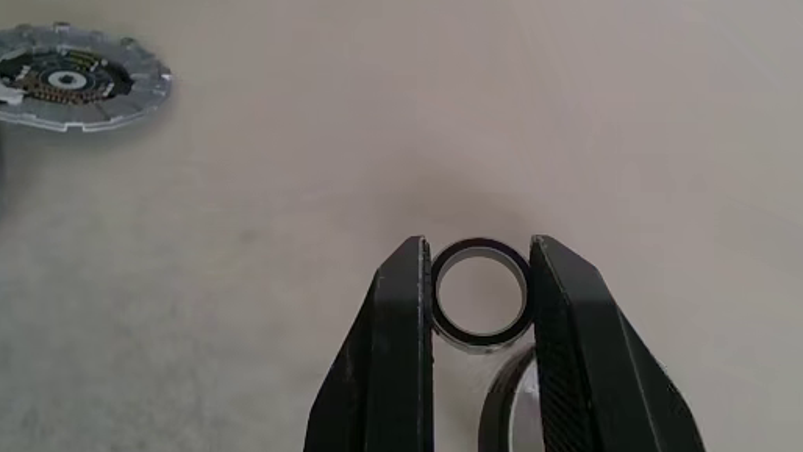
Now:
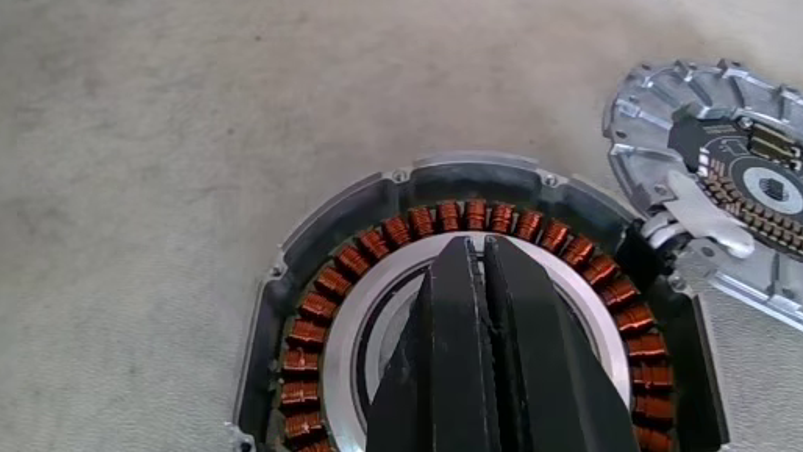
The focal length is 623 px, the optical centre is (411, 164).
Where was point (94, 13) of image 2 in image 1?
out of view
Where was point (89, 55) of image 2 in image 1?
out of view
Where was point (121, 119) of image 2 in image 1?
out of view
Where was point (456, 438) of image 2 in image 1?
on the gripper
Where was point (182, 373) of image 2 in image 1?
out of view
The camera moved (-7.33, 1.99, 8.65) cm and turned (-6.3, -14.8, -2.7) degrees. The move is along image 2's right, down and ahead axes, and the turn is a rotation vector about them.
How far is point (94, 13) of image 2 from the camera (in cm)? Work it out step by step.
Same point in image 1: out of view, so can't triangulate
Depth by eye ≈ 21.1 cm
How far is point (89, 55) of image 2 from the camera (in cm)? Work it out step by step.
Same point in image 1: out of view, so can't triangulate
Depth by eye ≈ 19.9 cm
